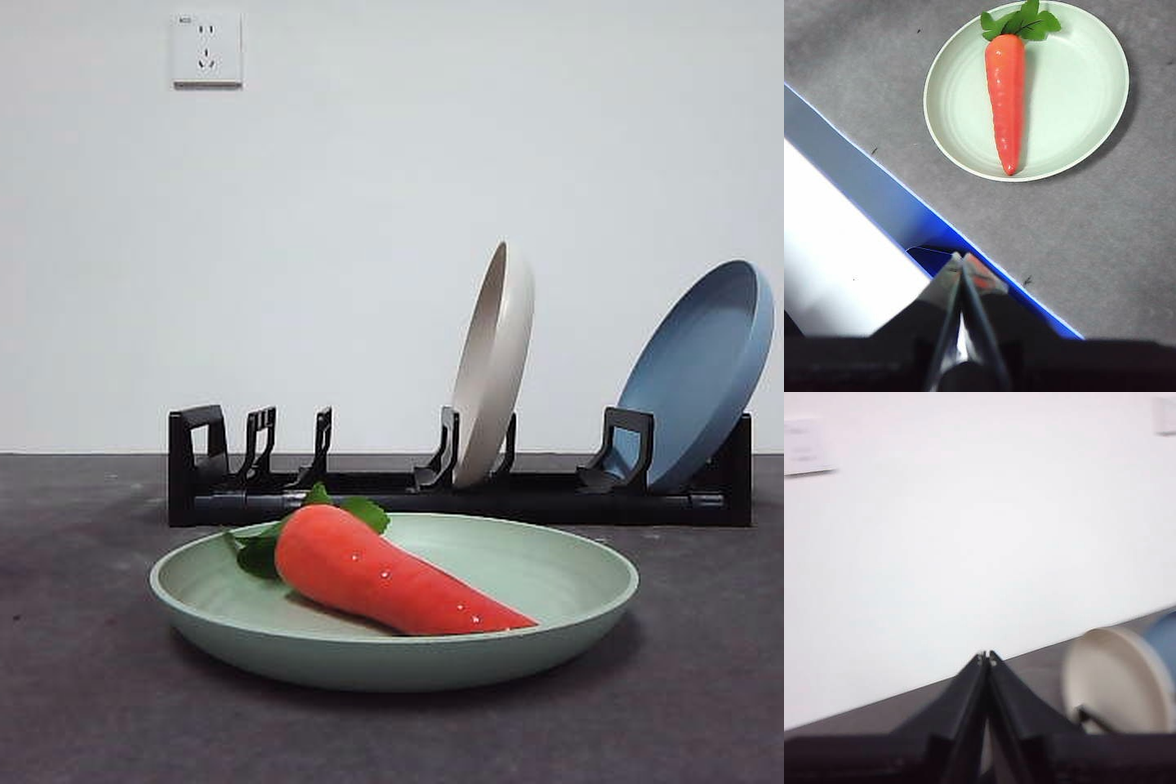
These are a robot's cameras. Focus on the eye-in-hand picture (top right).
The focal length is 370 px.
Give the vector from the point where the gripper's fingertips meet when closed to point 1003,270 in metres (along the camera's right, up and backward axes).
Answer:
(0.028, -0.044, -0.212)

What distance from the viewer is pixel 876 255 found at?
1.231ft

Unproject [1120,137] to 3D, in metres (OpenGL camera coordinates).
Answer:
(0.132, 0.055, -0.356)

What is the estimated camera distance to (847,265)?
37.9 cm

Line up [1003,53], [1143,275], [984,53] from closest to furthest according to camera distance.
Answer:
[1143,275] → [1003,53] → [984,53]

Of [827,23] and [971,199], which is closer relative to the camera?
[971,199]

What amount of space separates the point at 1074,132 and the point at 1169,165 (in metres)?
0.09

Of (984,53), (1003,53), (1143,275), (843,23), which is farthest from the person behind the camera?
(843,23)

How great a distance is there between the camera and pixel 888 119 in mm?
418

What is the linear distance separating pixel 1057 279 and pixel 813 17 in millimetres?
458

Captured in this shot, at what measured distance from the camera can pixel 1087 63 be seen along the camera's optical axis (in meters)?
0.38

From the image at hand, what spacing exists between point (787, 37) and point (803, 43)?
0.097ft

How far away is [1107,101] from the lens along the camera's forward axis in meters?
0.36

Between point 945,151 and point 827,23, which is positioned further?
point 827,23

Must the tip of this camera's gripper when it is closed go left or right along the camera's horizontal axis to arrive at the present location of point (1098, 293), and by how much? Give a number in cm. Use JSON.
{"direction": "right", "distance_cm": 10.7}

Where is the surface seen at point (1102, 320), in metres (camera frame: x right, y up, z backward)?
(0.103, -0.105, -0.317)

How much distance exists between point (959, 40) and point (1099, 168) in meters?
0.21

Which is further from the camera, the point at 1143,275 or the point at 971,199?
the point at 971,199

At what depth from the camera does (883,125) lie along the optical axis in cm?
41.8

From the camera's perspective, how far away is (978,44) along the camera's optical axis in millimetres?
419

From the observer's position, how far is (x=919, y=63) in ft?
1.41

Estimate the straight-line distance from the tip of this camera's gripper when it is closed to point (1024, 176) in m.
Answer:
0.23

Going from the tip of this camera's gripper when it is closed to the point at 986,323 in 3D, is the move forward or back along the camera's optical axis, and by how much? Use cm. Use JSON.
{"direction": "back", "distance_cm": 4.7}

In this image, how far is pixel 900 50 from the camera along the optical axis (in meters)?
0.44

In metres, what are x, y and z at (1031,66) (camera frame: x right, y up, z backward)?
(0.055, 0.138, -0.394)

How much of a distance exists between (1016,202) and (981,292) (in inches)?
10.34

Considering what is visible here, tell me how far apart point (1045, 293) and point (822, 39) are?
0.42m
